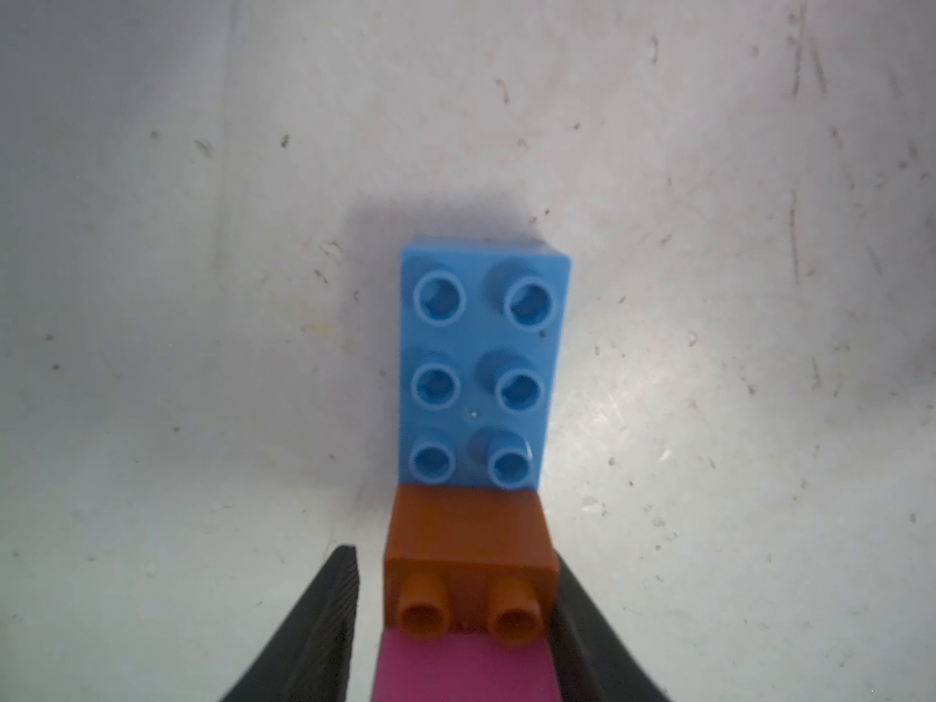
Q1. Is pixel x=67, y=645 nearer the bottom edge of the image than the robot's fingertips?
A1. Yes.

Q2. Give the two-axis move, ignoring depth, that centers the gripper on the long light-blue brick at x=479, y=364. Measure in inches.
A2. Right: 0.2in, up: 2.0in.

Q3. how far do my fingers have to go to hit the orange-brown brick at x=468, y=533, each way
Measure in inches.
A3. Right: 0.1in, up: 0.9in, back: 0.4in.

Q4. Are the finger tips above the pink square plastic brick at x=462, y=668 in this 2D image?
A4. Yes.

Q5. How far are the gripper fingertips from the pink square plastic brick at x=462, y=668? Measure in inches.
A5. Approximately 1.0in.

